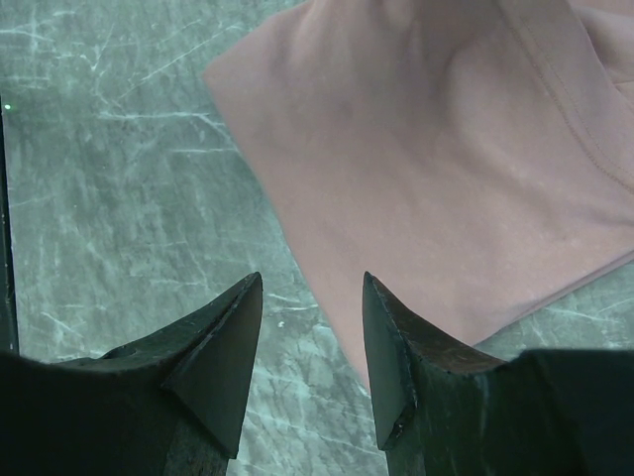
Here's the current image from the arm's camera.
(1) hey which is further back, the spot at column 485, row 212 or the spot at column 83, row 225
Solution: The spot at column 83, row 225.
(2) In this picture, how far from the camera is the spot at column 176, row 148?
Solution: 310 mm.
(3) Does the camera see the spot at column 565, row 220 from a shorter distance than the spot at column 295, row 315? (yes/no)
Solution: Yes.
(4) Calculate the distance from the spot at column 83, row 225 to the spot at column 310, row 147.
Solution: 213 mm.
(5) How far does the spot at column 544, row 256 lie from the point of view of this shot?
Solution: 216 mm.
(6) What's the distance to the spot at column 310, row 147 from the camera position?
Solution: 275 mm.
